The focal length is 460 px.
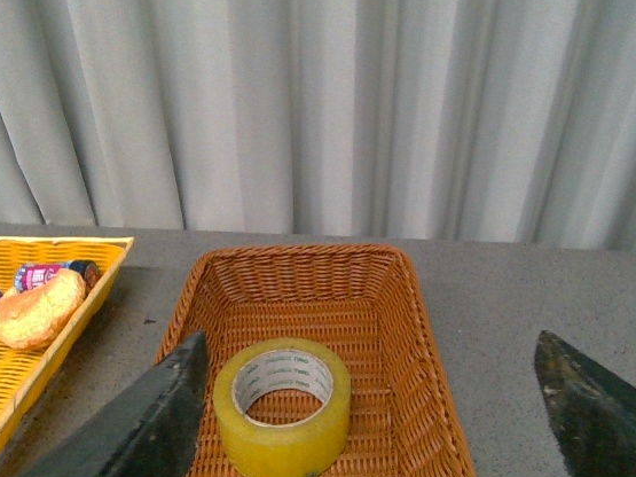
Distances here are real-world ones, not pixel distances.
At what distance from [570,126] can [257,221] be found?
1.522ft

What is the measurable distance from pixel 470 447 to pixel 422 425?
0.059 metres

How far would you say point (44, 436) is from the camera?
1.312 feet

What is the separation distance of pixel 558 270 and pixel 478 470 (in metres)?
0.352

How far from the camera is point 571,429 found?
8.5 centimetres

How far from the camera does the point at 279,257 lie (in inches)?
20.90

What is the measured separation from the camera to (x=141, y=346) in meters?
0.494

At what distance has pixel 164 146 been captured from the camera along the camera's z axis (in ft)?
2.107

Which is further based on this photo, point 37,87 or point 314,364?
point 37,87

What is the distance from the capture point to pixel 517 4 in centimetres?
54.1

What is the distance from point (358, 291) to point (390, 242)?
172mm

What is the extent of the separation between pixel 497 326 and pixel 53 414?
0.463 meters

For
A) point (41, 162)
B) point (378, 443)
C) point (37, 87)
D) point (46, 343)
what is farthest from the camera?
point (41, 162)

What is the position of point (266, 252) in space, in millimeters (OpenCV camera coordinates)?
(-59, 17, 529)

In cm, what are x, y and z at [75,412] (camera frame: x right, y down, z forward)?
(-22.5, 16.1, 42.2)

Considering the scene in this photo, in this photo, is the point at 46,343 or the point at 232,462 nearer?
the point at 232,462

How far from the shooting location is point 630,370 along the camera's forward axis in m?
0.454

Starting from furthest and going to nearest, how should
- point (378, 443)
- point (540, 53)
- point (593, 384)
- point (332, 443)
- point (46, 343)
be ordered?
point (540, 53)
point (46, 343)
point (378, 443)
point (332, 443)
point (593, 384)

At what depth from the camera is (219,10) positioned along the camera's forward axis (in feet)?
1.755

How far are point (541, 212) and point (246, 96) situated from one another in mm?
468

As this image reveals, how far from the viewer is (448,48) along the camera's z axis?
1.820 ft

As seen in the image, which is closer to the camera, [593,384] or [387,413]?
[593,384]

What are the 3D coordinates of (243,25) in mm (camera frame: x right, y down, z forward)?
(-89, -254, 544)
